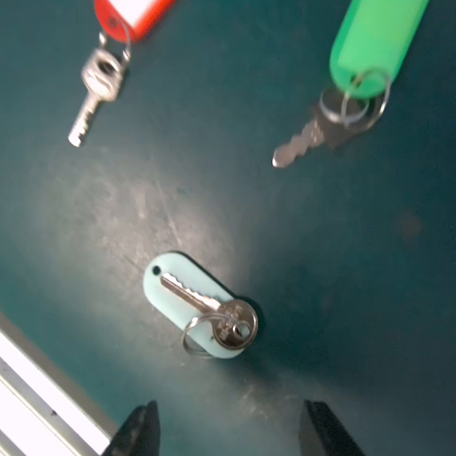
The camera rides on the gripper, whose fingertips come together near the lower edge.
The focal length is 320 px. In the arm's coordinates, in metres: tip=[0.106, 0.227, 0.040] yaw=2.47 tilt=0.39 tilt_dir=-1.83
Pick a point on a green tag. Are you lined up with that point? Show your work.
Green tag: pixel (387, 6)
Going straight down, the gripper lands at: (249, 371)
Gap right in the image ≈ 0.046 m
Gap up in the image ≈ 0.126 m
Image right, in the arm's axes = (cos(yaw), sin(yaw)) = (cos(2.47), sin(2.47)) = (-0.783, 0.622)
Image up, in the arm's axes = (-sin(yaw), cos(yaw)) = (-0.622, -0.783)
Move = gap right × image right + gap up × image up = 0.046 × (-0.783, 0.622) + 0.126 × (-0.622, -0.783) = (-0.114, -0.070) m
Goal = tip + move = (0.106, 0.227) + (-0.114, -0.070) = (-0.008, 0.157) m
Distance to move = √((-0.114)² + (-0.070)²) = 0.134 m
Lined up (within 0.02 m)? 0.134 ≥ 0.02, so no
